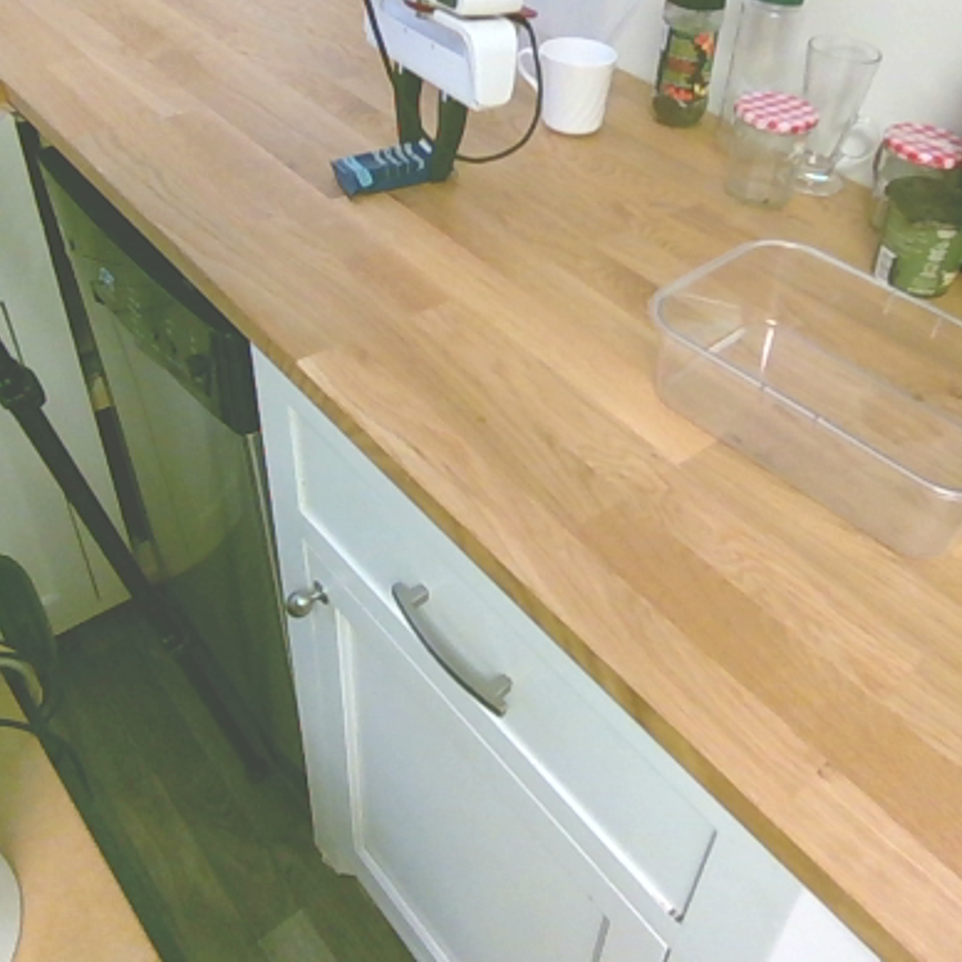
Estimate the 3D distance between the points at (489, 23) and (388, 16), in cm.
14.4
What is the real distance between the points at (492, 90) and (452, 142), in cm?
9.1
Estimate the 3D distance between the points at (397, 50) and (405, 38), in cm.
1.9
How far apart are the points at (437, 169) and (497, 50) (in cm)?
14.5
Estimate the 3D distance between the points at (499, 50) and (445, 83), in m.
0.066
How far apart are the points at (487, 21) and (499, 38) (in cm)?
1.7
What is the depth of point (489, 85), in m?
0.833
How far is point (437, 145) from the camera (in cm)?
91.2
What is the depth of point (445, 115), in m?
0.889
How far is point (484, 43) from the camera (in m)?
0.813
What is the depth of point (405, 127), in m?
0.957
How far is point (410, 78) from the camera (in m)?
0.931
